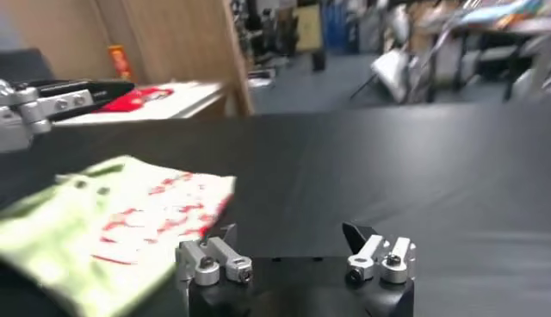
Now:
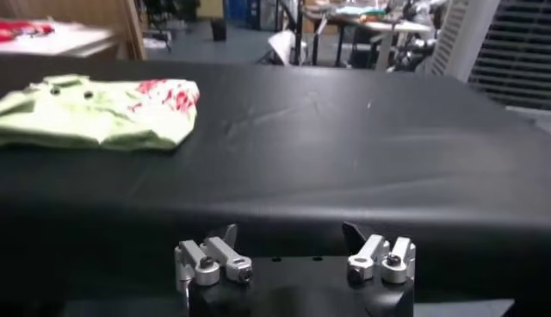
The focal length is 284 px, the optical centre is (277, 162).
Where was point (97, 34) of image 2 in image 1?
[208, 88]
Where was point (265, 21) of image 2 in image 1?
[367, 43]
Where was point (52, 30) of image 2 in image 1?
[173, 92]
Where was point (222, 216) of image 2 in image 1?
out of view
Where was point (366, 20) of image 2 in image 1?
[511, 22]
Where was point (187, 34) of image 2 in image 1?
[288, 69]
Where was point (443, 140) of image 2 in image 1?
out of view
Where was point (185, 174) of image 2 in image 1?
out of view
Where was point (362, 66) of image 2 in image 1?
[493, 80]
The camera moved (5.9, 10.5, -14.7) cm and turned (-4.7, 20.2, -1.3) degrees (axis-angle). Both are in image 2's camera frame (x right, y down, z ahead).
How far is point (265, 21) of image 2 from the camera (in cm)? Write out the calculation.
Same point in image 1: (367, 43)
Lens distortion: small
Corrected for the turn = (367, 43) rotated by (4.7, -20.2, 1.3) degrees = (268, 22)
Disparity in x = 268 - 265 = 3 px, too small to triangulate
Depth by eye ~ 609.5 cm
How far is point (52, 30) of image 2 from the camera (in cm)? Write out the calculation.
Same point in image 1: (173, 92)
Lens distortion: small
Corrected for the turn = (173, 92) rotated by (4.7, -20.2, 1.3) degrees = (33, 42)
Disparity in x = 33 - 52 = -19 px
Pixels from centre = 33 - 277 = -244 px
Depth = (focal length * move right - pixels from centre * move ahead) / disparity = (284 * 5.9 - (-244) * (-14.7)) / (-19) = (1675.6 - 3586.8) / (-19) = -1911.2 / (-19) = 100.6 cm
